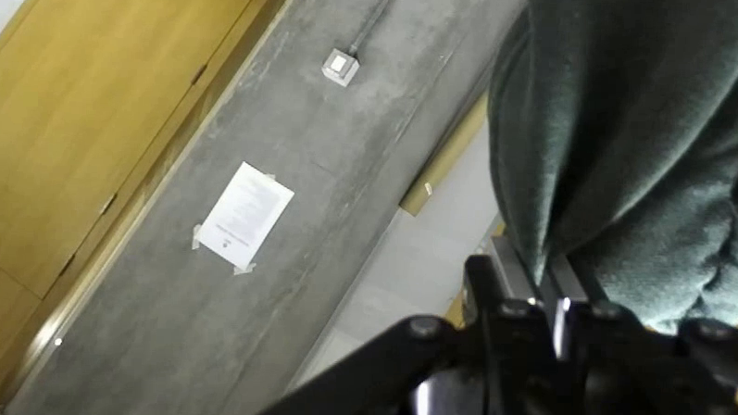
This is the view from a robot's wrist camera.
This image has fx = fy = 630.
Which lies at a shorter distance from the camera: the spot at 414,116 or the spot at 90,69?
the spot at 414,116

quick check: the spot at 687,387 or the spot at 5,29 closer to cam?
the spot at 687,387

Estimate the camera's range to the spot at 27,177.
9.2 feet

